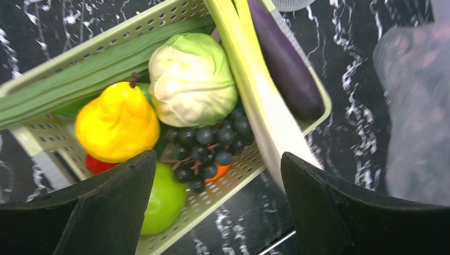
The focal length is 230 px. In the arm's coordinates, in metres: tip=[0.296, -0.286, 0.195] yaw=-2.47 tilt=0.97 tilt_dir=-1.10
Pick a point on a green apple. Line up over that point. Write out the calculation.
Green apple: pixel (169, 194)
Spot straight below the gripper: (195, 152)
Error right in the picture: about -0.023 m
Error up in the picture: about -0.043 m
Picture right, in the arm's axes = (cos(yaw), sin(yaw)) = (cos(-2.47), sin(-2.47)) = (-0.783, -0.622)
Picture up, in the arm's axes = (-sin(yaw), cos(yaw)) = (0.622, -0.783)
Move = error right * picture right + error up * picture up = -0.023 * (-0.783, -0.622) + (-0.043) * (0.622, -0.783) = (-0.009, 0.048) m
Goal = tip + move = (0.296, -0.286) + (-0.009, 0.048) = (0.287, -0.238) m
Length of the move = sqrt((-0.009)^2 + 0.048^2) = 0.049 m
Lined up to begin with (within 0.02 m)? 0.049 >= 0.02, so no
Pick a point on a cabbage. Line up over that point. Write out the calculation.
Cabbage: pixel (192, 90)
Spot straight below the gripper: (195, 152)
Error right in the picture: about -0.007 m
Error up in the picture: about 0.055 m
Picture right, in the arm's axes = (cos(yaw), sin(yaw)) = (cos(-2.47), sin(-2.47)) = (-0.783, -0.622)
Picture up, in the arm's axes = (-sin(yaw), cos(yaw)) = (0.622, -0.783)
Move = error right * picture right + error up * picture up = -0.007 * (-0.783, -0.622) + 0.055 * (0.622, -0.783) = (0.040, -0.039) m
Goal = tip + move = (0.296, -0.286) + (0.040, -0.039) = (0.336, -0.325) m
Length of the move = sqrt(0.040^2 + (-0.039)^2) = 0.056 m
Lined up to begin with (within 0.02 m)? 0.056 >= 0.02, so no
